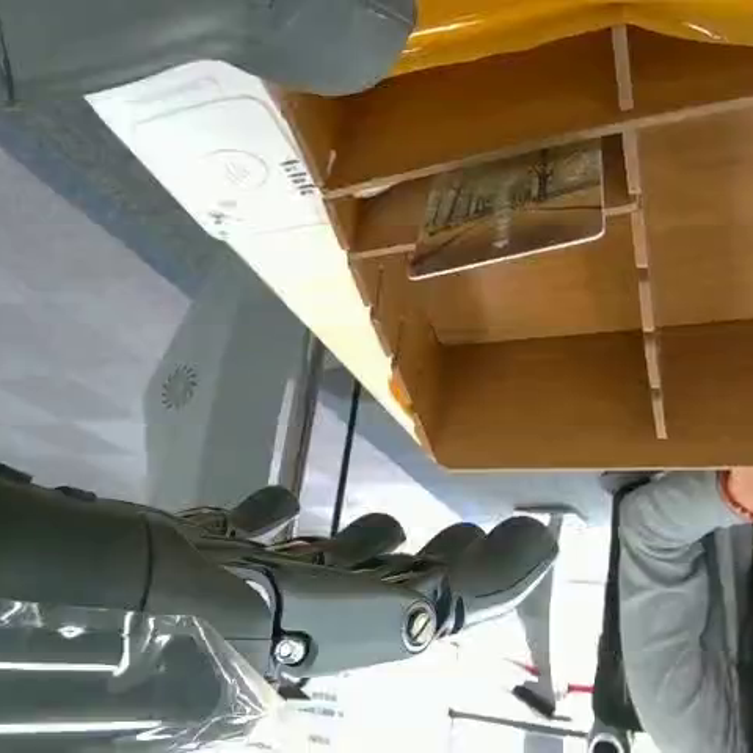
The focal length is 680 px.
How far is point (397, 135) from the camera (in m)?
0.233
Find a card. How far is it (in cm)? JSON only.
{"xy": [512, 206], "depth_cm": 20.7}
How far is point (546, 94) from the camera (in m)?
0.210
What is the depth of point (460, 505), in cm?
381.5
